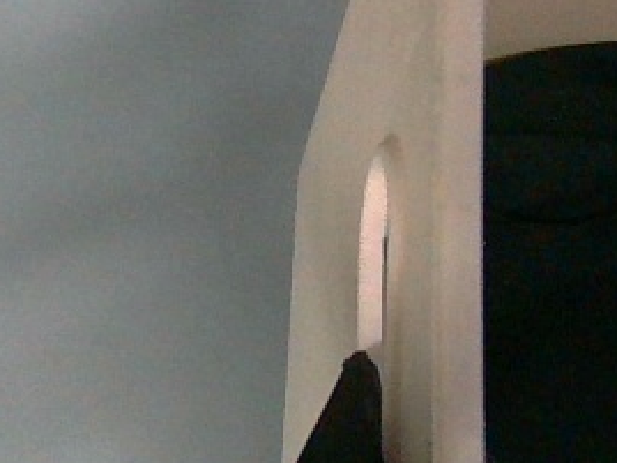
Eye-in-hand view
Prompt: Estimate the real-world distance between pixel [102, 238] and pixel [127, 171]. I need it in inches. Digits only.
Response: 1.0

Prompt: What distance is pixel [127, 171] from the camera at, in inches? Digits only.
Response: 12.9

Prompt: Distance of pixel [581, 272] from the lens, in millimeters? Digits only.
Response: 280

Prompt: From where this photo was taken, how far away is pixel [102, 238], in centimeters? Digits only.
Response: 32.4

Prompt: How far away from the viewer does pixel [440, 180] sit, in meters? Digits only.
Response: 0.070

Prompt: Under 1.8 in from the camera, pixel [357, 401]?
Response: No

